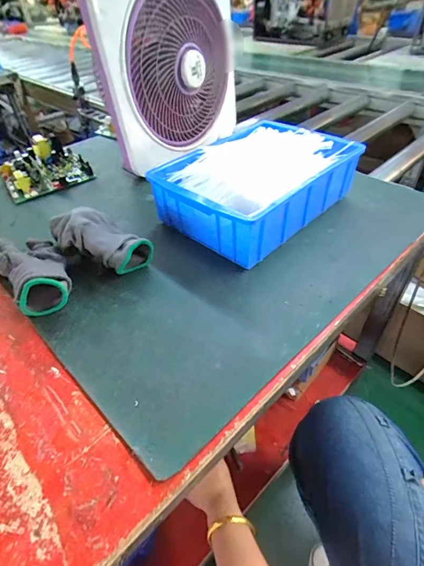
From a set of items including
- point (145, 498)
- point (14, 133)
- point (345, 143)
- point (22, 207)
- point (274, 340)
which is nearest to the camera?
point (145, 498)

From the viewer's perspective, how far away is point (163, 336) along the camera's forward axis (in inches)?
14.96

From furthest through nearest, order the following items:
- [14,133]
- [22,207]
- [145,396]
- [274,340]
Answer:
[14,133], [22,207], [274,340], [145,396]

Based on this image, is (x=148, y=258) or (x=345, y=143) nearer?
(x=148, y=258)

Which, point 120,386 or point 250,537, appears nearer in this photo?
point 120,386

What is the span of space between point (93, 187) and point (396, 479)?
67.6 centimetres

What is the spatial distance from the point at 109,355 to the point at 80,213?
20.1 centimetres

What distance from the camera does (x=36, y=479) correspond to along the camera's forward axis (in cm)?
27.8

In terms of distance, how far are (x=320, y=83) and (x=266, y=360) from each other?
1.351 m

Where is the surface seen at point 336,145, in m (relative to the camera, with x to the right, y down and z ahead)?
(0.204, -0.225, 0.551)

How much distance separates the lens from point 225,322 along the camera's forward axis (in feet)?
1.264

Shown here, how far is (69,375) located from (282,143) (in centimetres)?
50.4

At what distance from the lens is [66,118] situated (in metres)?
2.444

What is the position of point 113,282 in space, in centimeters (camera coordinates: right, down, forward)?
(-13.2, 0.0, 44.6)

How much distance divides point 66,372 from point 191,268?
0.671ft

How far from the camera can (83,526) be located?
253 mm

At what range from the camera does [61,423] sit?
311mm

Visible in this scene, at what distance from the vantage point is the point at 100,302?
1.387 feet

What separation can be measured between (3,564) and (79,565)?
2.24 inches

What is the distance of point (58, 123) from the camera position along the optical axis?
2475 mm

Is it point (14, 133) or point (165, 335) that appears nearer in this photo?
point (165, 335)

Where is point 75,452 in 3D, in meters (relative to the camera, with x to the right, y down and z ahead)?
(-0.121, 0.151, 0.292)

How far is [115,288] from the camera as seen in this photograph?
0.439 meters
